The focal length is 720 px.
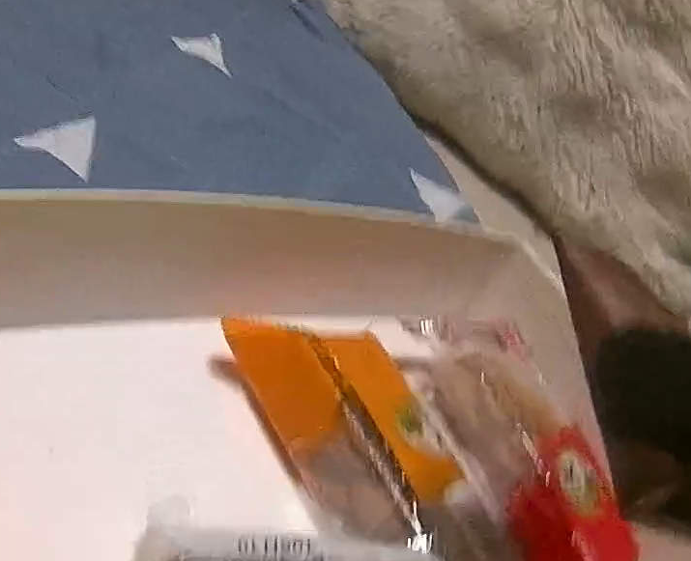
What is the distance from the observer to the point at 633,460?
0.126 m

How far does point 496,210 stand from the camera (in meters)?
0.472

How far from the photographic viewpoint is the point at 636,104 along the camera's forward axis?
442mm

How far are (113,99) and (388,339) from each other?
16.6 centimetres

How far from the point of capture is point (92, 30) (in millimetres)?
354

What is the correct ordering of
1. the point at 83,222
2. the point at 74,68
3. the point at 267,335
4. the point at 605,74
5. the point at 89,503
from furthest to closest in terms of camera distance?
the point at 605,74 → the point at 74,68 → the point at 267,335 → the point at 83,222 → the point at 89,503

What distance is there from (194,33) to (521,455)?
298 millimetres

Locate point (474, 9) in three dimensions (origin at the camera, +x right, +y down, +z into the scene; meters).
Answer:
(0.085, -0.185, 0.453)

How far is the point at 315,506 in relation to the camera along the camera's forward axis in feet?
0.686

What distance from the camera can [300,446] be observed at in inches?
8.29

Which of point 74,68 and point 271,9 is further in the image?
point 271,9

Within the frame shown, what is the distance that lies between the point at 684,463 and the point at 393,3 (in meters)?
0.424

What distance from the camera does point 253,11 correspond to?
0.459 meters

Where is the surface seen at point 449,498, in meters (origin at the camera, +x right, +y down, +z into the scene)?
(0.030, 0.061, 0.197)

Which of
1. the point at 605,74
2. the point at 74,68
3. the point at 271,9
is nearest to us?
the point at 74,68

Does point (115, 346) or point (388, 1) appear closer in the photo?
point (115, 346)

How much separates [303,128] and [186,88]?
6.4cm

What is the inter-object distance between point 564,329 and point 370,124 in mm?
183

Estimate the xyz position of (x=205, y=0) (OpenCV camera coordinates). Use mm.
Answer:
(-84, -187, 440)

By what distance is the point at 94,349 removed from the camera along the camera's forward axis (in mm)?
215

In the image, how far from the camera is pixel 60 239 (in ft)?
0.655

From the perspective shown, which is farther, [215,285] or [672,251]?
[672,251]

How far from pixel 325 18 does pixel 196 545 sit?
444mm
